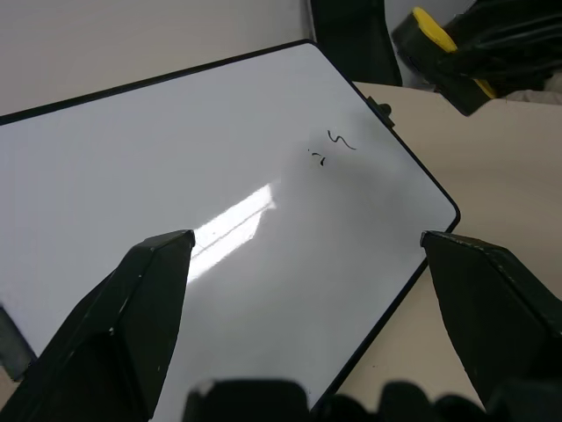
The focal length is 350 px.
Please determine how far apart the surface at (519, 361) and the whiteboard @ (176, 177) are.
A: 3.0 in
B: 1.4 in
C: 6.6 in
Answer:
C
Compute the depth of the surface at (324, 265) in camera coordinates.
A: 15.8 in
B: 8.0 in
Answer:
B
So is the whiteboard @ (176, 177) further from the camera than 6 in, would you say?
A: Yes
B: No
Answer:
A
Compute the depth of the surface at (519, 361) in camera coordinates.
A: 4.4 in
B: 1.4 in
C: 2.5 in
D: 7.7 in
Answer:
C
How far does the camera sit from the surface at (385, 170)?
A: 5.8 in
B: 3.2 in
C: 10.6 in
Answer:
C
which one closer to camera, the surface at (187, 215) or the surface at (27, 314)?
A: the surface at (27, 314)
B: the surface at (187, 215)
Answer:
A
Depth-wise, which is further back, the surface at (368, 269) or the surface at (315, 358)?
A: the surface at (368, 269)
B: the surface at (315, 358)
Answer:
A
